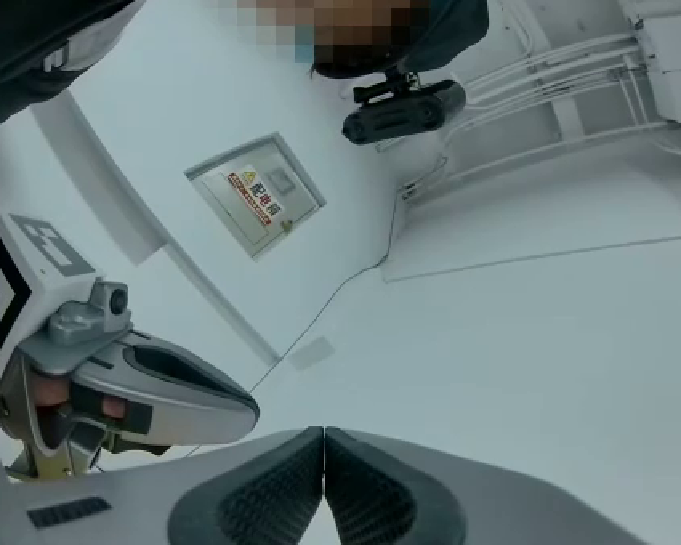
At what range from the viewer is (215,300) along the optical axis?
0.891 meters

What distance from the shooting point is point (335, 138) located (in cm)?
149.6

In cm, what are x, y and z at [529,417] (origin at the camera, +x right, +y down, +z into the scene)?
(42.3, 30.1, 39.9)

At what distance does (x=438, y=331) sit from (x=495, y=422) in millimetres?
383

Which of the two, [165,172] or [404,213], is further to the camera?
[404,213]

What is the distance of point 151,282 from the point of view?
0.740 meters

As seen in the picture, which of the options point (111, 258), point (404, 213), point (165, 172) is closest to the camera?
point (111, 258)

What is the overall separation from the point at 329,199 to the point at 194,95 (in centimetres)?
86.6

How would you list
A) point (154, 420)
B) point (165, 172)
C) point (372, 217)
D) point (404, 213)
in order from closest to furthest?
point (154, 420) < point (165, 172) < point (372, 217) < point (404, 213)

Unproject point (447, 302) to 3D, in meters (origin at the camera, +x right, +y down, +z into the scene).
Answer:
(0.415, 0.107, 0.892)

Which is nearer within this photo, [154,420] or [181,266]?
[154,420]

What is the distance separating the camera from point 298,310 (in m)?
1.087

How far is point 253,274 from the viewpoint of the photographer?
38.29 inches

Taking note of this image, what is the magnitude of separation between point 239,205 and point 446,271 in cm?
97.1

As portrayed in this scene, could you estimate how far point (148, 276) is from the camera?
73.6cm

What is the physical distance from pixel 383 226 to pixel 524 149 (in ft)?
3.645

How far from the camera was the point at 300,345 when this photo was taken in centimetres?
100.8

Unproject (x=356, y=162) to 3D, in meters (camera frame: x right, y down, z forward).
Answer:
(0.111, -0.739, 1.587)

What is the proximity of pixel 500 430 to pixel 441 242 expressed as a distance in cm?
104.8

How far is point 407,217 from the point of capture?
6.147ft

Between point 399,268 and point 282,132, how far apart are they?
3.204 ft

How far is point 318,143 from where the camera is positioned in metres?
1.382
